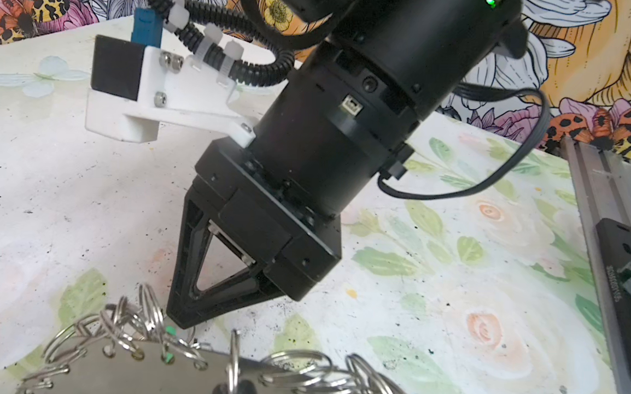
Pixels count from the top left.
(1) quick q: the surface at (625, 153) farther from cam than the surface at (56, 268)?
Solution: Yes
(2) Distance of the surface at (472, 62) from the lens? [mm] No need to be exact.
Solution: Estimated at 161 mm.
(3) Depth-wise, which is further back, the surface at (226, 98) or the surface at (456, 354)?
Solution: The surface at (456, 354) is further away.
